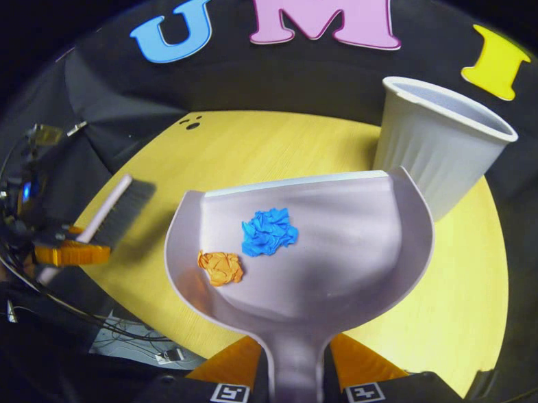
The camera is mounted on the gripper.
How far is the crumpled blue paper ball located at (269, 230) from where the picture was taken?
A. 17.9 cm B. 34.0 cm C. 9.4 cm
A.

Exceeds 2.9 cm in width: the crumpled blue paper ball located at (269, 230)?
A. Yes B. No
A.

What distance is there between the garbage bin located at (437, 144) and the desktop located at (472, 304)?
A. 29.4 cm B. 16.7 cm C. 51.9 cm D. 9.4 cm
A.

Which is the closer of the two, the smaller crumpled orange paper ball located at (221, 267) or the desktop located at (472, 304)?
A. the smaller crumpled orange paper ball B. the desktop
A.

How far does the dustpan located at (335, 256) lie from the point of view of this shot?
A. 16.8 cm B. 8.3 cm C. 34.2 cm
A.

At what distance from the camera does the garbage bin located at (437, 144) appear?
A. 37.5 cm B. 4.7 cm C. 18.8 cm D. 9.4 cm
C.

